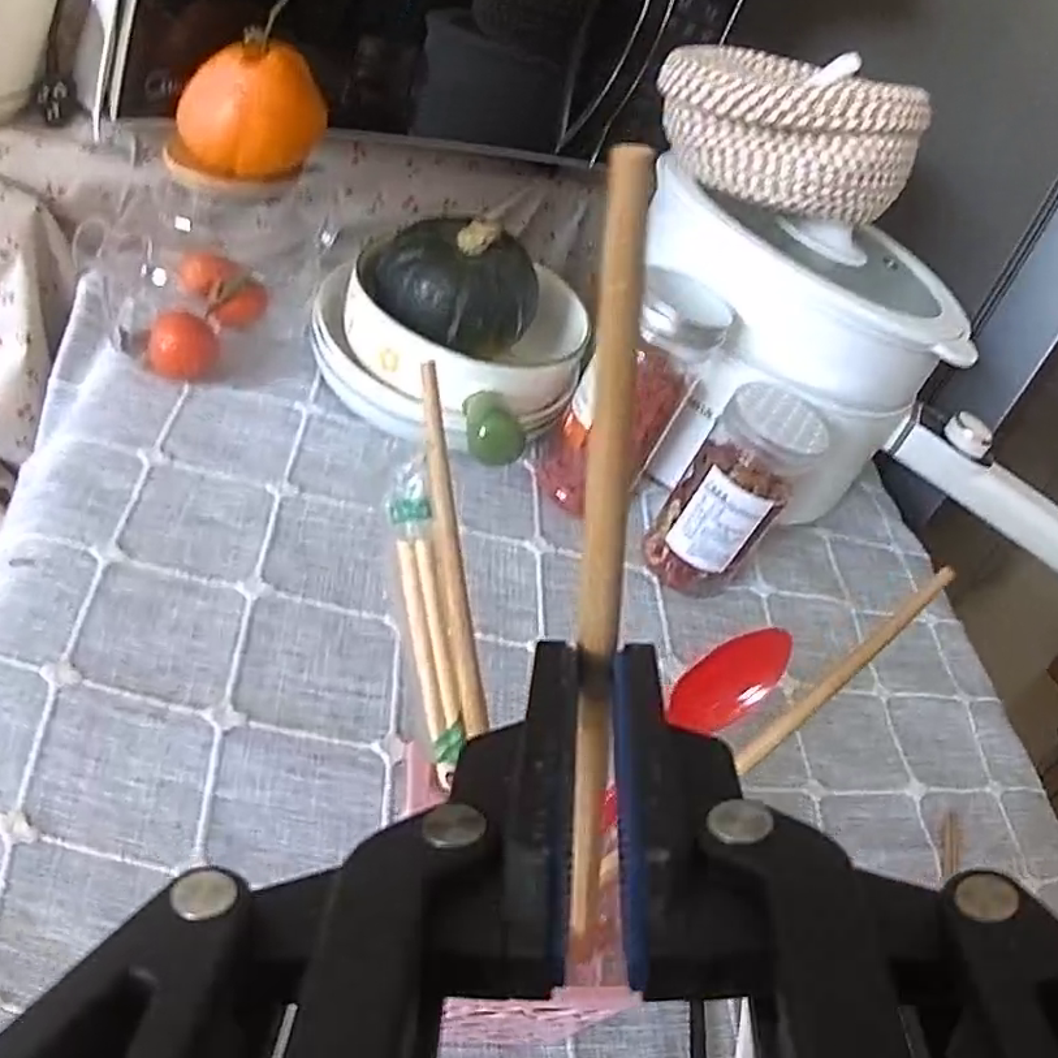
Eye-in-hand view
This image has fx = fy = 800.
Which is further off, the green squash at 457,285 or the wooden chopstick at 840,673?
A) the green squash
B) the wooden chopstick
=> A
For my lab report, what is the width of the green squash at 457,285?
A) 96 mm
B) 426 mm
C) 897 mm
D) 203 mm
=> A
